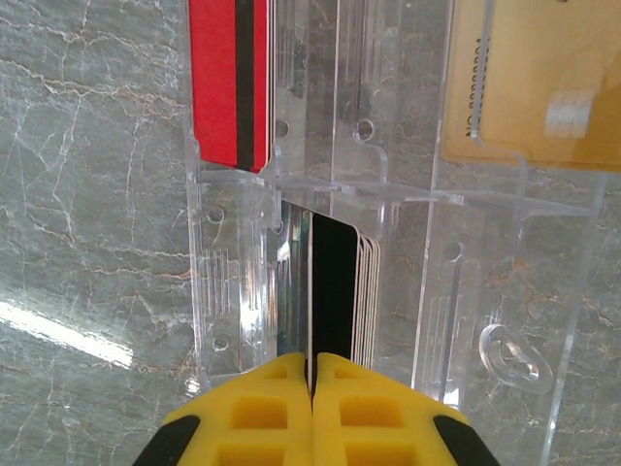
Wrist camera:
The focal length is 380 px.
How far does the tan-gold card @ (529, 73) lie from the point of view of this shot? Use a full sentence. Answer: Along the camera's viewing axis, the tan-gold card @ (529, 73) is 0.090 metres out.
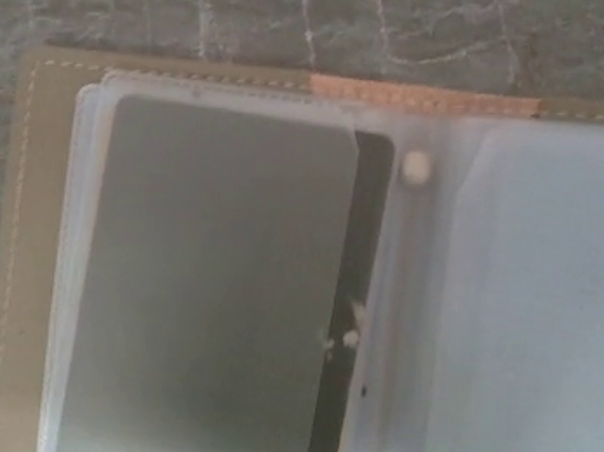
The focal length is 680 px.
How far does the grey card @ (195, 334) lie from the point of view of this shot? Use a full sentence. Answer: Along the camera's viewing axis, the grey card @ (195, 334) is 0.128 metres out.
